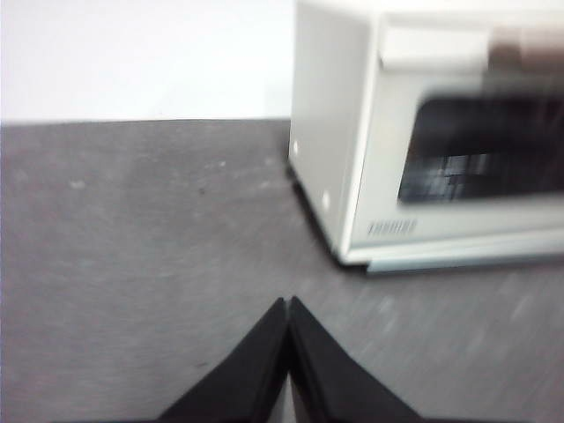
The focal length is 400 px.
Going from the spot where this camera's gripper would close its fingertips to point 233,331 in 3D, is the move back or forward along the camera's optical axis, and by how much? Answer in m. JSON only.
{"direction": "forward", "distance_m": 0.163}

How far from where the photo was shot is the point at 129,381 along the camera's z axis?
9.72 inches

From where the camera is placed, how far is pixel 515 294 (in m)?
0.337

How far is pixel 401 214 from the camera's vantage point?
1.042ft

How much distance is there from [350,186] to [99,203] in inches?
11.28

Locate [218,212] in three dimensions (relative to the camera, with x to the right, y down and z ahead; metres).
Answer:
(-0.075, 0.001, 0.432)

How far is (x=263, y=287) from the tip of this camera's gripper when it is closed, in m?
0.210

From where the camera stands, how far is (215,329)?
0.287m

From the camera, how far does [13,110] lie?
0.641m

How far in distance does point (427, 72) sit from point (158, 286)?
0.834ft

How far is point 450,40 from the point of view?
24.8cm

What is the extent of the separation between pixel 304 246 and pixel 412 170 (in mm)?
132

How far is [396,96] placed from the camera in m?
0.263

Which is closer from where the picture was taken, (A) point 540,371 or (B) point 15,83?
(A) point 540,371

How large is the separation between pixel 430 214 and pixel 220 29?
493 mm

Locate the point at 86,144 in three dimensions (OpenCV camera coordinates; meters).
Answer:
(-0.295, -0.100, 0.589)

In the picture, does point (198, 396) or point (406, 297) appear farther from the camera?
point (406, 297)

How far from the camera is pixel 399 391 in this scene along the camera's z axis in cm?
25.0

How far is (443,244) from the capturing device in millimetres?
342

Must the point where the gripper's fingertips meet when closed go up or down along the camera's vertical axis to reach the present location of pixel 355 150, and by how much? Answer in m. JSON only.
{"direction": "up", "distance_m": 0.074}

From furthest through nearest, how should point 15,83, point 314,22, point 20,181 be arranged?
point 15,83 > point 20,181 > point 314,22

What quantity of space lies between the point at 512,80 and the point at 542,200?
0.124m

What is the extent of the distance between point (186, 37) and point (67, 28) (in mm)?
173

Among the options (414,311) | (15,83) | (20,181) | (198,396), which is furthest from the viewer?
(15,83)

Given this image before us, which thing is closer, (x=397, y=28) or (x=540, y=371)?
(x=397, y=28)

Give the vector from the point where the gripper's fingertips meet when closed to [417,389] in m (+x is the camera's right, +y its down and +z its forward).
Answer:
(0.079, 0.082, 0.128)

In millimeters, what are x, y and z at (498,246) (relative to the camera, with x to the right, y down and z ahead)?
(187, 31, 359)
